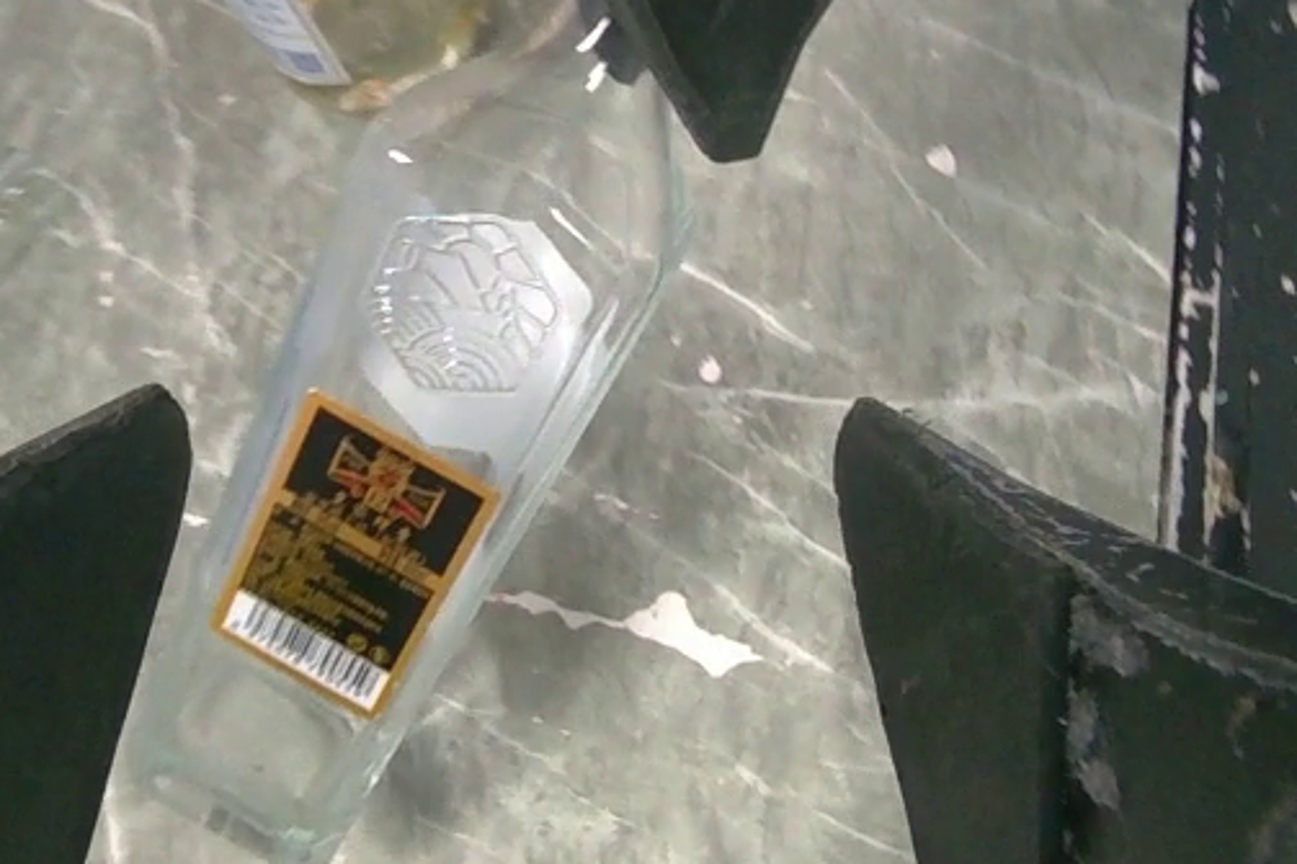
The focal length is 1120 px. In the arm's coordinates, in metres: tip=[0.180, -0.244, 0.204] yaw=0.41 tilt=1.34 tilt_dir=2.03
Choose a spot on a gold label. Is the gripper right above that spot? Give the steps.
Gold label: at (370, 519)
Going straight down, the gripper lands at: (669, 642)
Offset right in the picture: about -0.051 m
Offset up in the picture: about 0.009 m
Picture right, in the arm's axes = (cos(yaw), sin(yaw)) = (cos(0.41), sin(0.41)) = (0.917, 0.399)
Picture up, in the arm's axes = (-sin(yaw), cos(yaw)) = (-0.399, 0.917)
Move = offset right * picture right + offset up * picture up = -0.051 * (0.917, 0.399) + 0.009 * (-0.399, 0.917) = (-0.050, -0.012) m
New position = tip + move = (0.180, -0.244) + (-0.050, -0.012) = (0.130, -0.256) m
Distance to move = sqrt((-0.050)^2 + (-0.012)^2) = 0.051 m
Lined up (within 0.02 m)? 0.051 >= 0.02, so no
